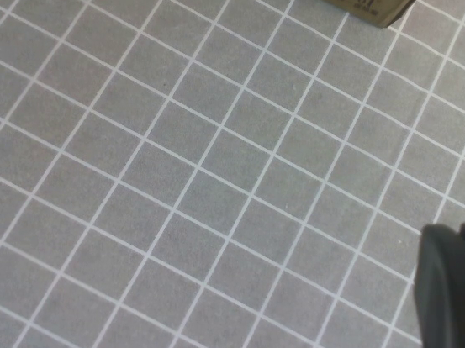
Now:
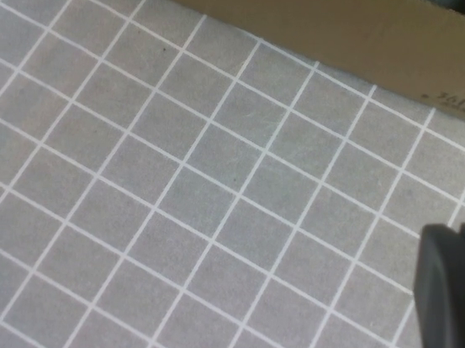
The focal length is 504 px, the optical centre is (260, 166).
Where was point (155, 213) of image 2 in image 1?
[90, 113]
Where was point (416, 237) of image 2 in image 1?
[327, 134]
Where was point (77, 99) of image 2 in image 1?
[12, 10]
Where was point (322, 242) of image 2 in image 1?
[244, 139]
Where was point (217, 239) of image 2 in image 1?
[149, 137]
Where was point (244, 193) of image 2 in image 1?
[173, 96]
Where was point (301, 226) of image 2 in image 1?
[225, 125]
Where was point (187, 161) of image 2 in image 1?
[120, 68]
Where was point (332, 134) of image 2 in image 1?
[253, 45]
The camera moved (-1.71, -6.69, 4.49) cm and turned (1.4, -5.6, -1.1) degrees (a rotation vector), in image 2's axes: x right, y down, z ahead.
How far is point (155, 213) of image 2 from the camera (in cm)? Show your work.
In image 1: (90, 113)
Lens distortion: small
Corrected for the turn = (90, 113) rotated by (-1.4, 5.6, 1.1) degrees = (144, 124)
Parallax in y = 124 − 213 = -89 px
Pixels from centre = 124 − 166 = -42 px
Depth = (focal length × move down − pixels from centre × move ahead) ÷ parallax = (504 × (-6.69) − (-42) × 4.49) ÷ (-89) = (-3371.76 − (-188.58)) ÷ (-89) = -3183.18 ÷ (-89) = 35.8 cm
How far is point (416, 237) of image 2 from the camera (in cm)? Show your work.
In image 1: (327, 134)
Lens distortion: small
Corrected for the turn = (327, 134) rotated by (-1.4, 5.6, 1.1) degrees = (378, 148)
Parallax in y = 148 − 237 = -89 px
Pixels from centre = 148 − 166 = -18 px
Depth = (focal length × move down − pixels from centre × move ahead) ÷ parallax = (504 × (-6.69) − (-18) × 4.49) ÷ (-89) = (-3371.76 − (-80.82)) ÷ (-89) = -3290.94 ÷ (-89) = 37.0 cm
